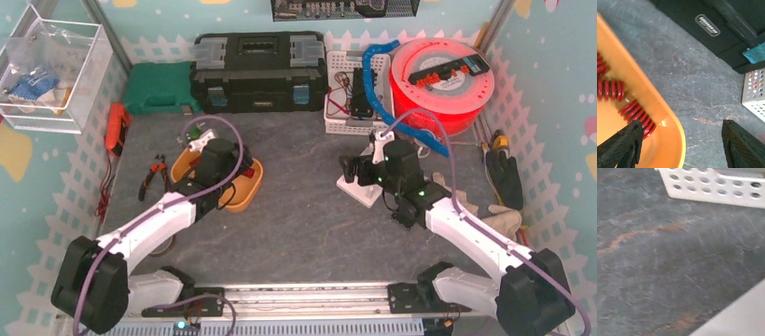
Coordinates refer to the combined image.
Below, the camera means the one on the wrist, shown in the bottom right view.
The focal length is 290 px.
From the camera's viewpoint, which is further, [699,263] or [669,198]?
[669,198]

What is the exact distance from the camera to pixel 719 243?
286 mm

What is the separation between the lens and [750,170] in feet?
0.75

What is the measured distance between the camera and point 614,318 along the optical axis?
0.27m

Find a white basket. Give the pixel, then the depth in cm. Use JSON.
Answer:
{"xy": [738, 182], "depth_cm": 26.7}

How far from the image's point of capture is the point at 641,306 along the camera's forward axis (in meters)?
0.27

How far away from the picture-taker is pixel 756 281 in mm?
264

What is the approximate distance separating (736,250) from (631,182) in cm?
14.7

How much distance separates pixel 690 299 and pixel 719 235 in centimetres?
7.0

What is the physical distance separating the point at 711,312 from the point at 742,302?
1.13 inches

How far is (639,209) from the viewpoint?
0.32 meters

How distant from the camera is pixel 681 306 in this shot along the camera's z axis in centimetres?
26.2

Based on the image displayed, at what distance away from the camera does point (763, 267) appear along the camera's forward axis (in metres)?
0.27

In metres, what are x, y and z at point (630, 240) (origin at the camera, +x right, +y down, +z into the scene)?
(-0.053, -0.012, 0.303)

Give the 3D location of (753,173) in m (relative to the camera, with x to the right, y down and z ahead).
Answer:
(0.058, -0.065, 0.258)

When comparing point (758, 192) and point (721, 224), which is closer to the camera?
point (758, 192)

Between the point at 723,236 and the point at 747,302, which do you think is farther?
the point at 723,236

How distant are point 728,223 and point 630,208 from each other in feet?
0.35
